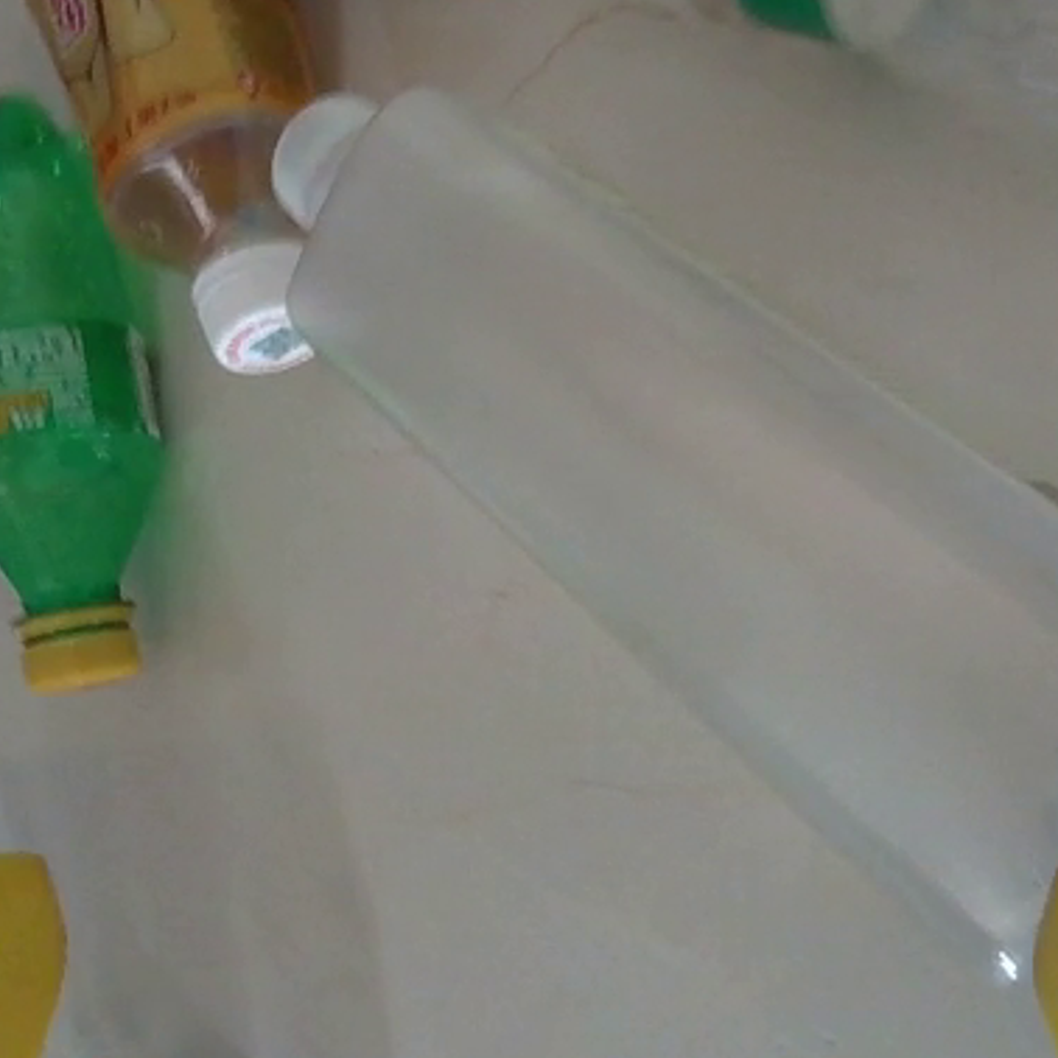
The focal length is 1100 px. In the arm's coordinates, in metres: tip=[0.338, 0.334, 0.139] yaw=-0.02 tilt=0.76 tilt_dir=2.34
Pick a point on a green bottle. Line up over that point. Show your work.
Green bottle: pixel (32, 384)
Where the gripper would land: (829, 782)
Offset right in the image ≈ -0.211 m
Offset up in the image ≈ 0.074 m
Image right, in the arm's axes = (cos(yaw), sin(yaw)) = (cos(-0.02), sin(-0.02)) = (1.000, -0.020)
Image up, in the arm's axes = (-sin(yaw), cos(yaw)) = (0.020, 1.000)
Move = offset right × image right + offset up × image up = -0.211 × (1.000, -0.020) + 0.074 × (0.020, 1.000) = (-0.210, 0.078) m
Goal = tip + move = (0.338, 0.334) + (-0.210, 0.078) = (0.128, 0.412) m
Length of the move = √((-0.210)² + 0.078²) = 0.224 m
Lined up already (within 0.02 m)? 0.224 ≥ 0.02, so no
